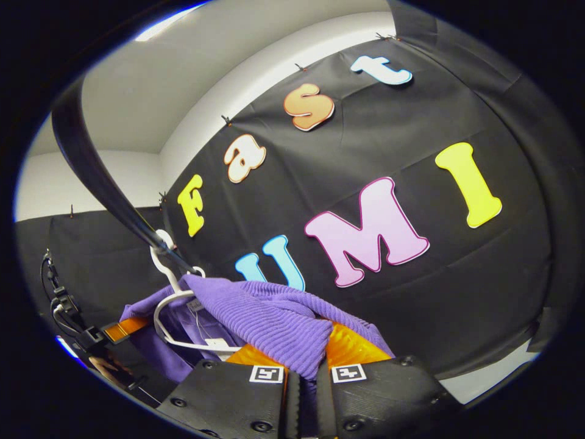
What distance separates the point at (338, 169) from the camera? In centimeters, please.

60.2 cm

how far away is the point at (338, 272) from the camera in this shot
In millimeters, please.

591 mm

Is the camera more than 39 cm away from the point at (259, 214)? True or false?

true

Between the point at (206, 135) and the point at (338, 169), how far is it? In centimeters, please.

140.0 cm

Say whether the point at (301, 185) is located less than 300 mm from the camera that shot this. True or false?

false

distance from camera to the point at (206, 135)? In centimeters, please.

144.4 cm

